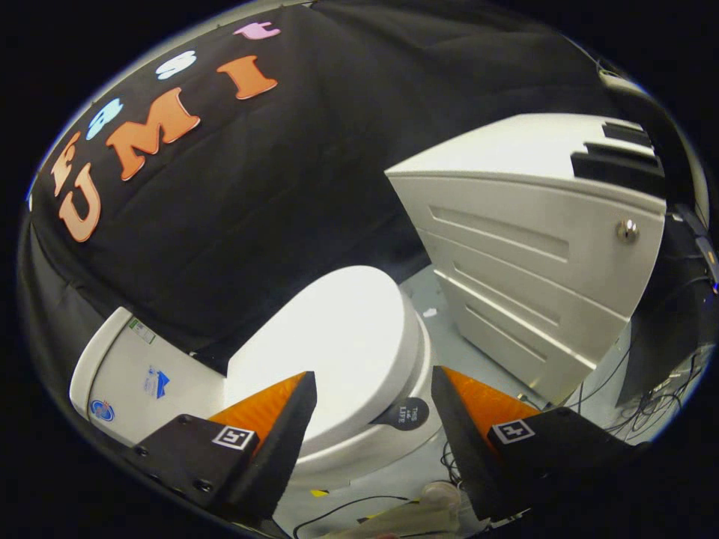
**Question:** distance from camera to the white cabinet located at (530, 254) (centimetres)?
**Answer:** ~22.6 centimetres.

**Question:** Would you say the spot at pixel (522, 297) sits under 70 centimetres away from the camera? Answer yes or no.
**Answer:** Yes.

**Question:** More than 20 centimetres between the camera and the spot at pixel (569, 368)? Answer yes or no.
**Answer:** Yes.

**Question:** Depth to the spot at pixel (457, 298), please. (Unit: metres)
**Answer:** ~0.509 metres.

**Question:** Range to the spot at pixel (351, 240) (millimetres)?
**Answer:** ~1099 millimetres.

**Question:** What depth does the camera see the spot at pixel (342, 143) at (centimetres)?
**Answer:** ~86.7 centimetres.

